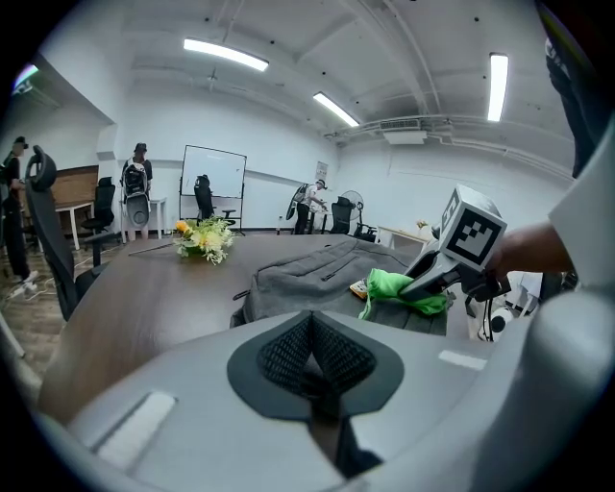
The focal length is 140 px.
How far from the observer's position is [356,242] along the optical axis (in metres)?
0.469

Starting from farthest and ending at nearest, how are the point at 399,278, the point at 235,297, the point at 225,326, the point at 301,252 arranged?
the point at 301,252
the point at 399,278
the point at 235,297
the point at 225,326

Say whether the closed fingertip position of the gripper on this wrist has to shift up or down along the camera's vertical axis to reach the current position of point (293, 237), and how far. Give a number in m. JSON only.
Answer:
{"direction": "up", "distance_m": 0.076}

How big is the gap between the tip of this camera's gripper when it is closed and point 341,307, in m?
0.143

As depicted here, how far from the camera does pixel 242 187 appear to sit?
272.8cm

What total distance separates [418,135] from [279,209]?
3694 mm

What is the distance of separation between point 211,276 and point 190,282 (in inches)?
1.95

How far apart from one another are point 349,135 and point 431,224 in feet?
10.292

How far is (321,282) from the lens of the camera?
0.274 metres

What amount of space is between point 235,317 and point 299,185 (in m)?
4.097

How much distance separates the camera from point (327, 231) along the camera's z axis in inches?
174.96

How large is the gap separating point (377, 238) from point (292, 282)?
9.543ft

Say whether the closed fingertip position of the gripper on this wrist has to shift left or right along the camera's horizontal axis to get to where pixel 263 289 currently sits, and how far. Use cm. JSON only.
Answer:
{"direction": "left", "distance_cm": 7.7}

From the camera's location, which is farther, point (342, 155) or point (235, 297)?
point (342, 155)

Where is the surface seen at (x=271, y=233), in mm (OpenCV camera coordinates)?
(-954, -205, 3542)

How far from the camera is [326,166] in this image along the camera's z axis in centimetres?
420.3

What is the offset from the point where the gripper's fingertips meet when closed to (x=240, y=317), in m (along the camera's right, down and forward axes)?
(-0.102, 0.050, 0.064)

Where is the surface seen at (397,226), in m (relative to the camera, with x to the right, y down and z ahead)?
(2.152, -0.390, 3.236)

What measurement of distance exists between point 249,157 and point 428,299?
143.09 inches

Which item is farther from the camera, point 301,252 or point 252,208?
point 252,208

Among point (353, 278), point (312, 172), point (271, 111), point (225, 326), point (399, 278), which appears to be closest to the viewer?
point (225, 326)

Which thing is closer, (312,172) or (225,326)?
(225,326)

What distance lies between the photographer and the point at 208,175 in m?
2.219

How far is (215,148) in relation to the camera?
2333 mm

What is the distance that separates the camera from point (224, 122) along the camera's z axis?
220.8 centimetres

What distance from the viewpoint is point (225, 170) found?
2393 mm

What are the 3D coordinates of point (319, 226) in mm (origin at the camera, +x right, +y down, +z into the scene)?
(303, -492, 4442)
